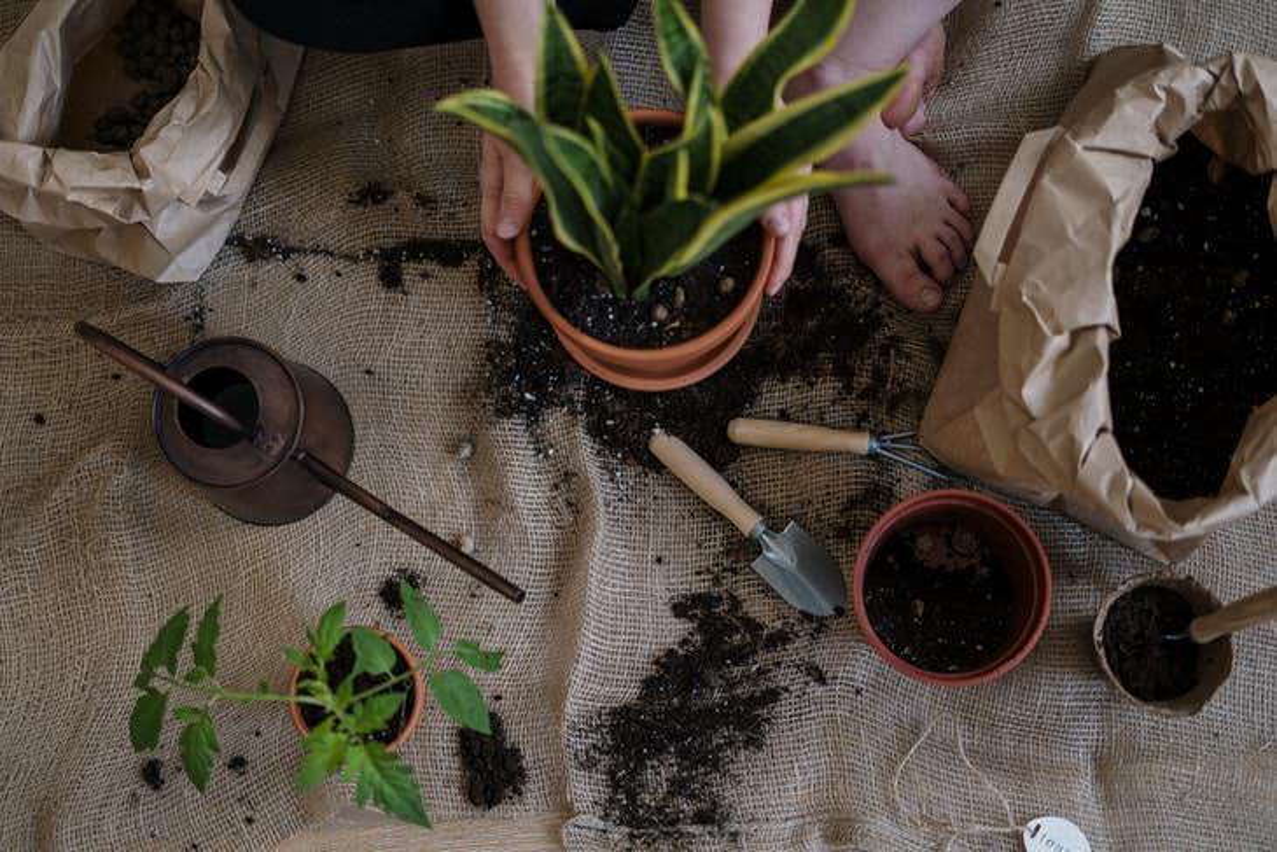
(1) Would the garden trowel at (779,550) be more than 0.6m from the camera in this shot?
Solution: Yep
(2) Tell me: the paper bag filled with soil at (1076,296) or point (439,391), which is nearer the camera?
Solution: The paper bag filled with soil at (1076,296)
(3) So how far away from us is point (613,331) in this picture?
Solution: 129.5cm
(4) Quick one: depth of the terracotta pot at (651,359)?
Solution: 128.2cm
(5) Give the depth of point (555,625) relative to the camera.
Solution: 145.8cm
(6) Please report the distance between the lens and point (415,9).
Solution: 135.9cm
